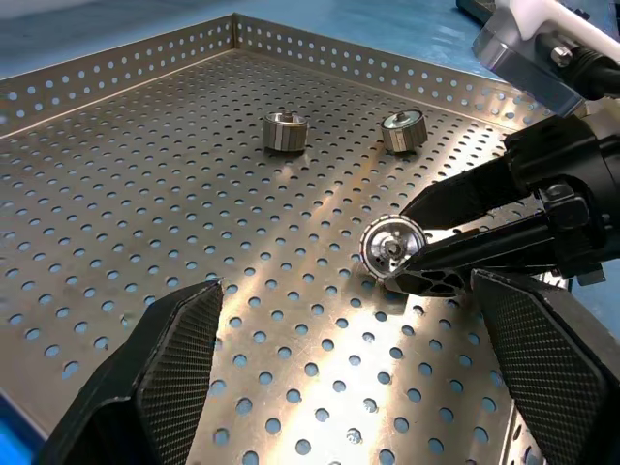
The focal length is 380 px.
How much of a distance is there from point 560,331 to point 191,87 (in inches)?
15.76

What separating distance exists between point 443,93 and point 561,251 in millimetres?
278

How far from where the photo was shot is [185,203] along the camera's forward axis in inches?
10.11

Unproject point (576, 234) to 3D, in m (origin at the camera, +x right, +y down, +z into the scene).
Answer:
(0.100, 0.000, 0.142)

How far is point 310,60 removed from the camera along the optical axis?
436 millimetres

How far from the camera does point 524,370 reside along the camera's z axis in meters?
0.082

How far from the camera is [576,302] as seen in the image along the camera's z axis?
0.250 feet

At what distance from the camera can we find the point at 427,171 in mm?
306

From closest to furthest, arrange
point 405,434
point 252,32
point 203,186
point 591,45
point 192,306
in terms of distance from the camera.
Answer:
1. point 192,306
2. point 591,45
3. point 405,434
4. point 203,186
5. point 252,32

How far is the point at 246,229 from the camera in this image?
24.3 centimetres

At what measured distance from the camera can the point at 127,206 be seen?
0.252 m

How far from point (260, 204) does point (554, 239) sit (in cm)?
17.4

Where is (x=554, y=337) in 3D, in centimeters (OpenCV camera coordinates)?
(4.5, 1.9, 7.1)

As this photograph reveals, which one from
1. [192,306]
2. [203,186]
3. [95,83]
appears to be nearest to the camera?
[192,306]

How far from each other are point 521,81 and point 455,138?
219mm

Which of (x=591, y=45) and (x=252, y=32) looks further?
(x=252, y=32)

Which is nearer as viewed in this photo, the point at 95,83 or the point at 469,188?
the point at 469,188

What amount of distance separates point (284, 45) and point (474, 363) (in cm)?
39.7

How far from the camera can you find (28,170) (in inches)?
10.73

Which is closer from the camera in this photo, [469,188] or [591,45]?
[591,45]

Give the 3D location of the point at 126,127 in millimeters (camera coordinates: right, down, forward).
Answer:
(-157, -92, 324)

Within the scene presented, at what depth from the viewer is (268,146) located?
305 mm

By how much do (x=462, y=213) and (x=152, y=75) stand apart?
35.1 centimetres
